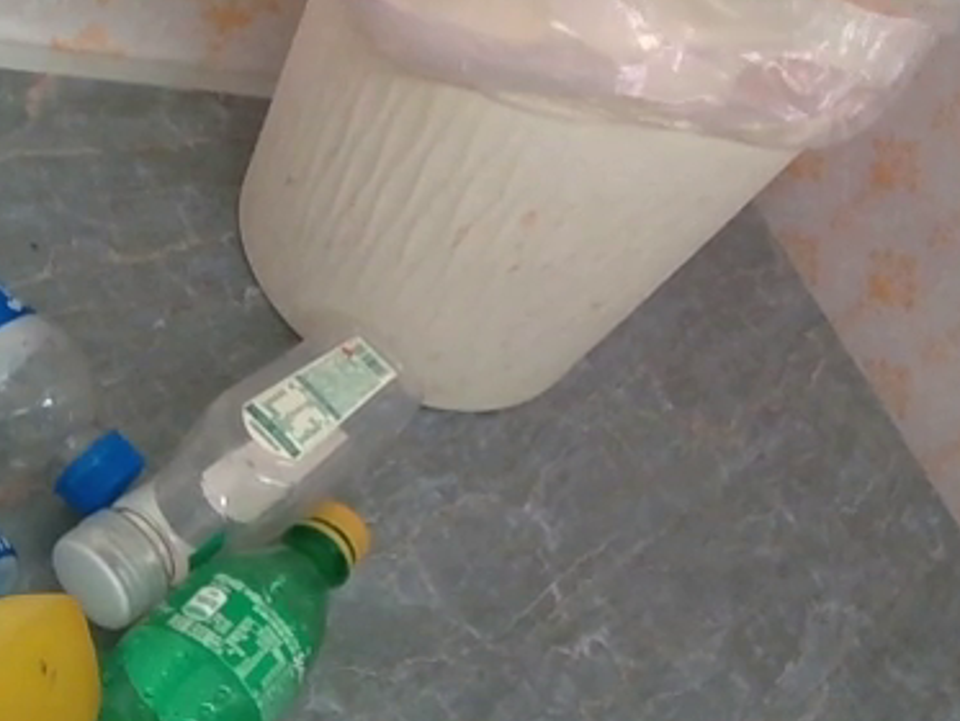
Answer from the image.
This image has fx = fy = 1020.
1. Were the yellow cap at (338, 521) and the white cap at (114, 562) swapped, would the camera then see the white cap at (114, 562) to the left or right of the yellow cap at (338, 521)?
Right.
2. From the camera's view, does putting your hand on the right side of the yellow cap at (338, 521) and pushing move the yellow cap at (338, 521) toward the white cap at (114, 562)?
Yes.
3. If paint floods the photo upward from the bottom, does the green bottle at (207, 675) stay clear of it longer than the yellow cap at (338, 521)?
No.
4. After turning the picture upside down, would the green bottle at (207, 675) end up nearer the top edge than the yellow cap at (338, 521)?
Yes.
